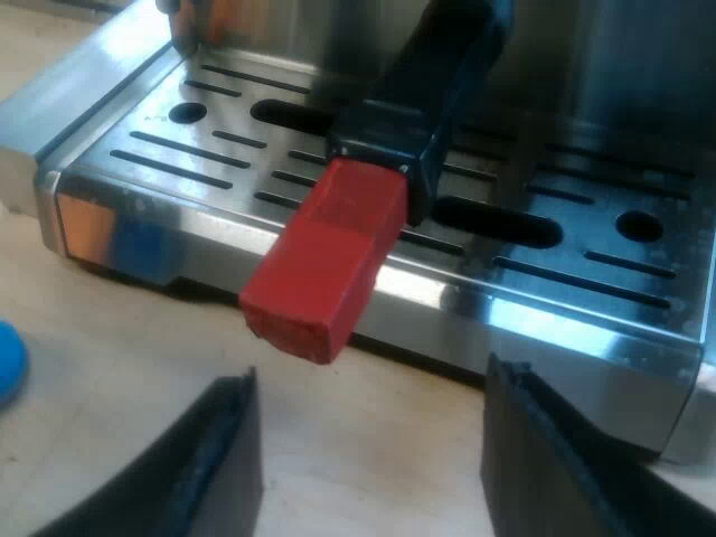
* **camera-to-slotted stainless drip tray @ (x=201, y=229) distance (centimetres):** 30.3
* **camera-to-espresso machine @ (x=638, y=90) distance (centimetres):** 30.9
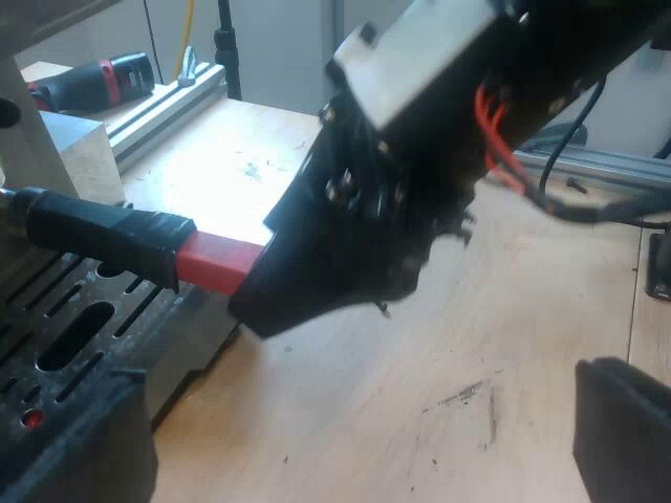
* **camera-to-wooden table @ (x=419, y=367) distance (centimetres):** 41.9
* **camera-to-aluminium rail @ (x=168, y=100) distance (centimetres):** 66.4
